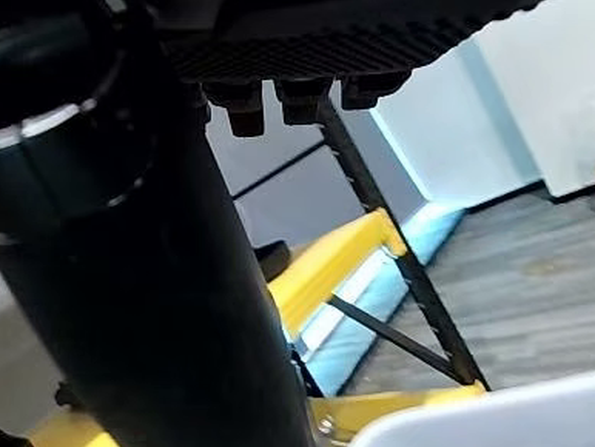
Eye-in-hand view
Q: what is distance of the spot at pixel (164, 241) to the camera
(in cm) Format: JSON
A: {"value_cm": 6}
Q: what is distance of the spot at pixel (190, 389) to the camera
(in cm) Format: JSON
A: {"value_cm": 7}
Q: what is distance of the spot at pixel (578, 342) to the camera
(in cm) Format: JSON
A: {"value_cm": 124}
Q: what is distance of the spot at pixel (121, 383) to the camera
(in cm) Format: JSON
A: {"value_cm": 7}
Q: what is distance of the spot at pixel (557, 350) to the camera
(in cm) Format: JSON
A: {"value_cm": 125}
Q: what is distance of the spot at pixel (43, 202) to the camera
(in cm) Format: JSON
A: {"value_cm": 5}
